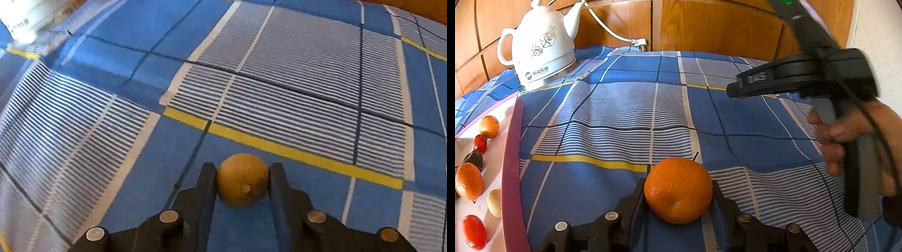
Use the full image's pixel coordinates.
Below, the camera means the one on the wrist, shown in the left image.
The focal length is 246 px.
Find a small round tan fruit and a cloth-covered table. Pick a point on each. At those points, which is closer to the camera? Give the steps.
Small round tan fruit: at (243, 179), depth ≈ 10.6 cm
Cloth-covered table: at (287, 73), depth ≈ 18.0 cm
Comparison: 10.6 < 18.0
Closer: small round tan fruit
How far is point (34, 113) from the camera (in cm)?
15.9
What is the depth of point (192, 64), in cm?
18.8
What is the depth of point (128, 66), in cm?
18.8
